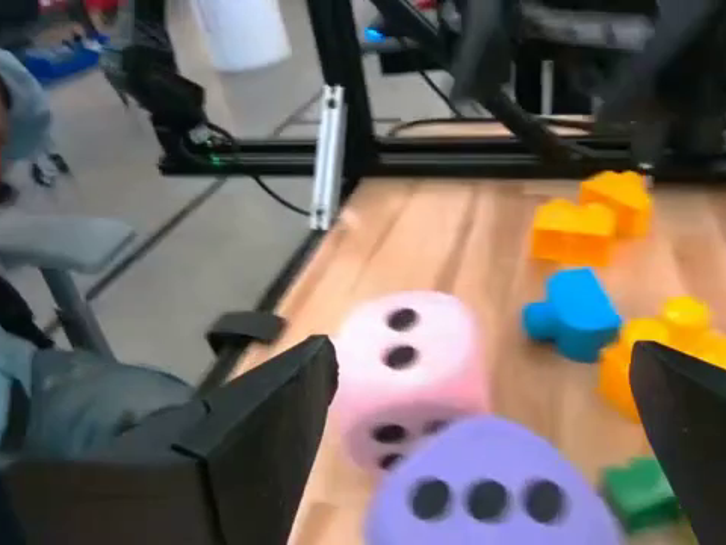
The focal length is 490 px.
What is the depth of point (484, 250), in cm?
44.4
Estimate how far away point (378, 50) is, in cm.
81.3
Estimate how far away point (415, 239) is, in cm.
46.8
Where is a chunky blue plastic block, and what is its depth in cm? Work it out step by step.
Pixel: (573, 320)
Endpoints: (553, 341), (601, 286)
Apparent size = √((601 − 553)² + (341 − 286)²) = 73 px
Real size ≈ 5.0 cm
Depth = focal length × real size / apparent size = 490 × 5.0 / 73 = 33.6 cm
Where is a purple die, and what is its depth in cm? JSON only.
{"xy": [486, 489], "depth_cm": 18.9}
